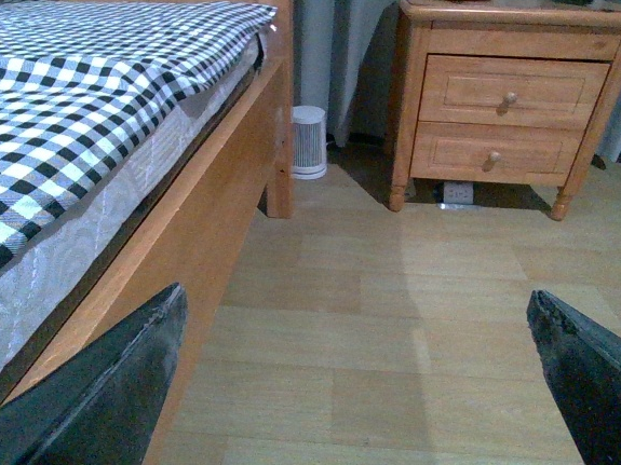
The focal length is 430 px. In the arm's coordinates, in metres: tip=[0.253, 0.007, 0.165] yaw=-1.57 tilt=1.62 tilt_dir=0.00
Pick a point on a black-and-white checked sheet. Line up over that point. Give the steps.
Black-and-white checked sheet: at (71, 89)
Where the gripper would land: below the picture
Gap right in the picture ≈ -0.212 m
Gap up in the picture ≈ 0.284 m
Picture right, in the arm's axes = (cos(yaw), sin(yaw)) = (cos(-1.57), sin(-1.57)) = (0.001, -1.000)
Picture up, in the arm's axes = (-sin(yaw), cos(yaw)) = (1.000, 0.001)
Move = gap right × picture right + gap up × picture up = -0.212 × (0.001, -1.000) + 0.284 × (1.000, 0.001) = (0.284, 0.212) m
New position = tip + move = (0.253, 0.007) + (0.284, 0.212) = (0.537, 0.219) m
Length of the move = √(0.284² + 0.212²) = 0.354 m
Lined up to begin with (within 0.02 m)? 0.354 ≥ 0.02, so no
